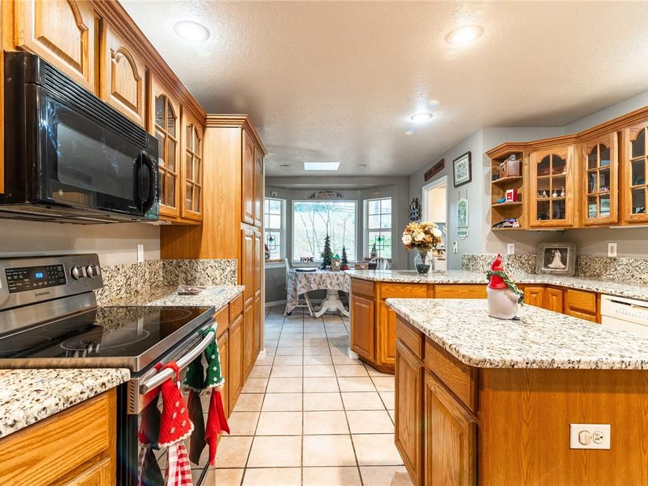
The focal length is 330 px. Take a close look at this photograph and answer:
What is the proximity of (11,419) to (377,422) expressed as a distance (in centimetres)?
210

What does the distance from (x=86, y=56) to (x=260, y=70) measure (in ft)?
4.30

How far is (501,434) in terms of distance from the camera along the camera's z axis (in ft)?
3.11

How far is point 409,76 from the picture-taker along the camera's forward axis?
8.02ft

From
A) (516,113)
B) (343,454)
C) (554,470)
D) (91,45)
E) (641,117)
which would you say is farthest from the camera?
(516,113)

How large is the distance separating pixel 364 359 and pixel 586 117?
330 centimetres

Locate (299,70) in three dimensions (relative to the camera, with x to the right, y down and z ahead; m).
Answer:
(-0.18, -1.25, 2.39)

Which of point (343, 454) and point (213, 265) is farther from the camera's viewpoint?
point (213, 265)

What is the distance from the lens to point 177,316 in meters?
1.51

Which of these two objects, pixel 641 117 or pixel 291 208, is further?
pixel 291 208

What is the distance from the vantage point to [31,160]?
37.7 inches

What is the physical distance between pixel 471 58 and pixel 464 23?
1.38 feet

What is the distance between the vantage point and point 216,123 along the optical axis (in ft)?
8.53

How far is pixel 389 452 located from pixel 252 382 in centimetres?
139

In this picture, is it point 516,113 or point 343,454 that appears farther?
point 516,113

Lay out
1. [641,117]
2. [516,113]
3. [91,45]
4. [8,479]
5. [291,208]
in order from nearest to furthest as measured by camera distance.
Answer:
[8,479] → [91,45] → [641,117] → [516,113] → [291,208]

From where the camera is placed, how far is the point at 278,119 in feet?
11.0

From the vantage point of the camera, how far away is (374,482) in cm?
171

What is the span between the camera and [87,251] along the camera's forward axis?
179 cm

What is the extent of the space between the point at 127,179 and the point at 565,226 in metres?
3.58

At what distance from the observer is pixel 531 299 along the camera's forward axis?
9.88ft

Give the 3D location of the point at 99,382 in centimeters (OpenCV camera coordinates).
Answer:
(-58, 36, 85)

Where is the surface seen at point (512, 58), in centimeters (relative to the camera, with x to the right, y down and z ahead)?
(127, -125, 220)
